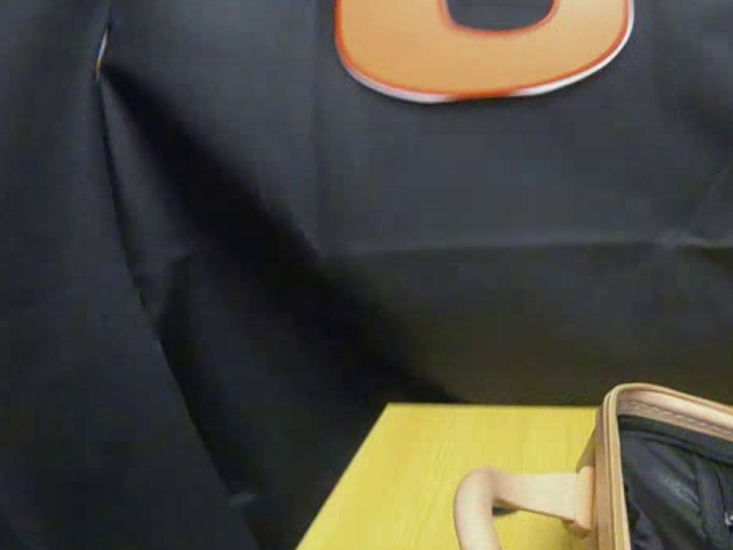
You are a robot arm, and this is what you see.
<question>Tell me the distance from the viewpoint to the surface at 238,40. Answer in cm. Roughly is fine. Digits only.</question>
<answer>44</answer>
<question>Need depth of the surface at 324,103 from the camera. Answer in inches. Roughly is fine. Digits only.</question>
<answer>17</answer>
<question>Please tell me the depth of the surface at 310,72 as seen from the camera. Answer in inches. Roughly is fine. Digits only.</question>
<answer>17</answer>
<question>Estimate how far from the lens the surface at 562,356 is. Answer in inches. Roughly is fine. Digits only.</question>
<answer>16</answer>
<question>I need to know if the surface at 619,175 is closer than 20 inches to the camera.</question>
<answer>yep</answer>
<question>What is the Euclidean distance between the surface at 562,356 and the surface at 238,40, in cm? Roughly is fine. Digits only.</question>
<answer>46</answer>
